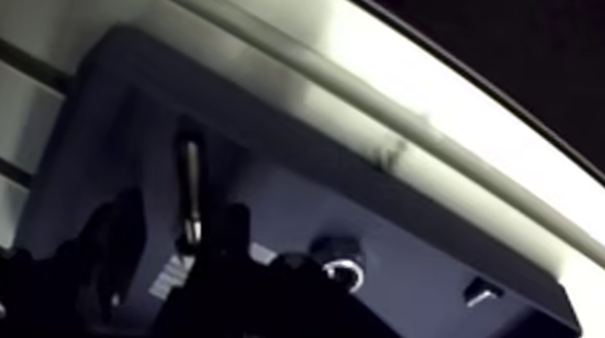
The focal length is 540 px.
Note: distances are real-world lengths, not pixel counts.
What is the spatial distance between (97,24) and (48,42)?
0.065 ft

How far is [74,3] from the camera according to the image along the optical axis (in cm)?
15.6

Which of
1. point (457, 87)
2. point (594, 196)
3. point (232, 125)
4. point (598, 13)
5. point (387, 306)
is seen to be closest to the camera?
point (232, 125)

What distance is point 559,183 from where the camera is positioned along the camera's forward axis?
7.51 inches

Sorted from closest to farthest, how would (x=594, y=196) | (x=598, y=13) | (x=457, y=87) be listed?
(x=457, y=87), (x=594, y=196), (x=598, y=13)

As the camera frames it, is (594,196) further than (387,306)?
No

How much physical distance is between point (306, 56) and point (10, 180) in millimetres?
130

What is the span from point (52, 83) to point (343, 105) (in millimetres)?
103

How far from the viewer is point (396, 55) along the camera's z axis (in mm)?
165

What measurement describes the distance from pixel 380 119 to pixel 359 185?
0.093 ft

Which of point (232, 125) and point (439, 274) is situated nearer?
point (232, 125)

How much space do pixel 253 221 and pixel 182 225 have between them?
2.6cm

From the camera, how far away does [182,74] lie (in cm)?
15.2

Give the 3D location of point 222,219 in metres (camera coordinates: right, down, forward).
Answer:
(-0.023, 0.015, 0.157)

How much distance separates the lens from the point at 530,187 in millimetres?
192

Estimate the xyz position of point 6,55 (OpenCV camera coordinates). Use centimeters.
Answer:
(-10.7, -4.1, 17.0)

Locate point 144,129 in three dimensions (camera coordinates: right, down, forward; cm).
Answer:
(-5.3, -1.3, 17.4)

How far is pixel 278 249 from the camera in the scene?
20.0cm

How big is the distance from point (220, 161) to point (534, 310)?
0.152 metres

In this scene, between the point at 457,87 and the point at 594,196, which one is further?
the point at 594,196

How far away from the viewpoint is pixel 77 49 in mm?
164

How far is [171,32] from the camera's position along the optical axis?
0.531ft

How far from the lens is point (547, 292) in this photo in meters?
0.196
